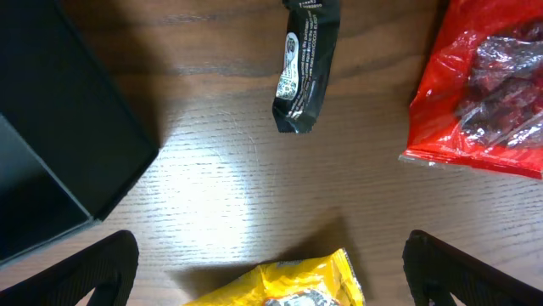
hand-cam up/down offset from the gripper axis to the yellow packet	Down 10.3 cm.
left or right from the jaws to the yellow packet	Right.
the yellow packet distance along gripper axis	7.5 cm.
